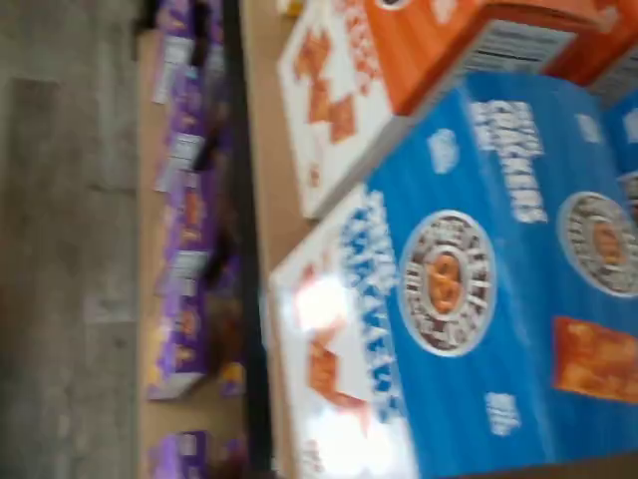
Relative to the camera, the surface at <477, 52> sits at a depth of two hundred ninety-eight millimetres.
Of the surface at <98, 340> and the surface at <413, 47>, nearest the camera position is the surface at <413, 47>.
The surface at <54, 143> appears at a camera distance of one thousand one hundred seventy-four millimetres.
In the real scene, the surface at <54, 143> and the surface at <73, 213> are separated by one hundred fifty-five millimetres, point to point.
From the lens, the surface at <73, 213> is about one thousand one hundred twenty-nine millimetres away.
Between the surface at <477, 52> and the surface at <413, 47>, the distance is thirty-four millimetres.
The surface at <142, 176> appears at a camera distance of one thousand one hundred fifty-seven millimetres.
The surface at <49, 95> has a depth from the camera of one thousand two hundred thirteen millimetres.
